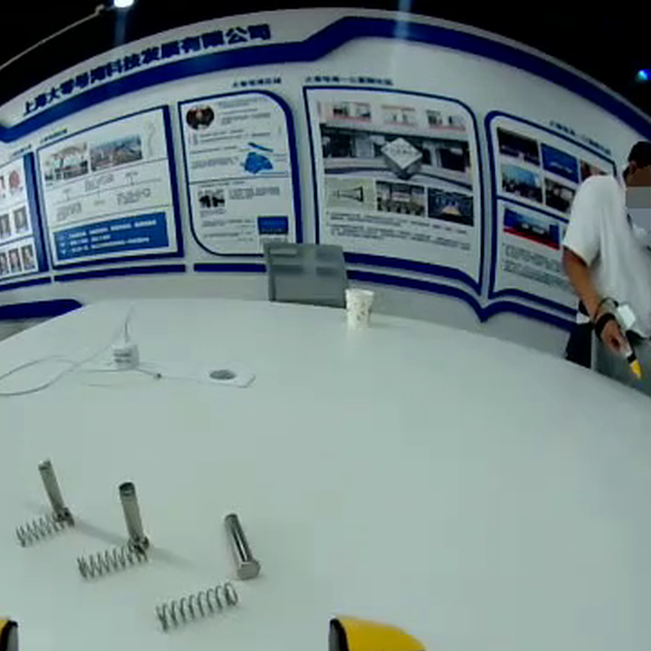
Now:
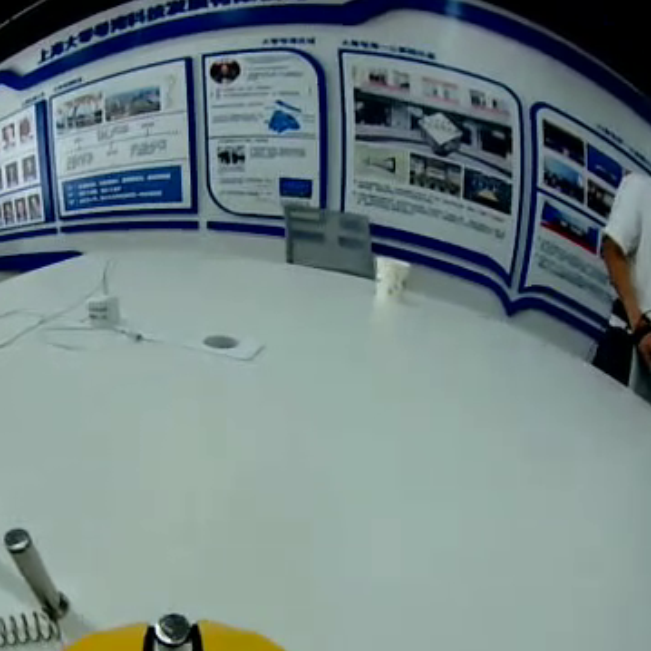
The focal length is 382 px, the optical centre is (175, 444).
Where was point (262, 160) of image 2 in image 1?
[240, 201]
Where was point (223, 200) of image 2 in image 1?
[207, 242]
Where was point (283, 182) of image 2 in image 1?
[261, 220]
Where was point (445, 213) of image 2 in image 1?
[412, 233]
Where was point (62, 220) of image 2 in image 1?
[55, 269]
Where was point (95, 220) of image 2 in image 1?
[87, 268]
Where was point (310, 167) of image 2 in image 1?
[285, 204]
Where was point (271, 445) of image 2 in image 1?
[267, 441]
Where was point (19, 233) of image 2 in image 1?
[14, 283]
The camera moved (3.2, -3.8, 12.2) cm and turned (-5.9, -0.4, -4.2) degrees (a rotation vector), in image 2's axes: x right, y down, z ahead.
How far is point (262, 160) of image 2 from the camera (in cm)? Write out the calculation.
Same point in image 1: (240, 201)
Lens distortion: too large to triangulate
Depth by eye ≈ 160.0 cm
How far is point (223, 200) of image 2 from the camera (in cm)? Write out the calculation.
Same point in image 1: (207, 242)
Lens distortion: too large to triangulate
Depth by eye ≈ 186.1 cm
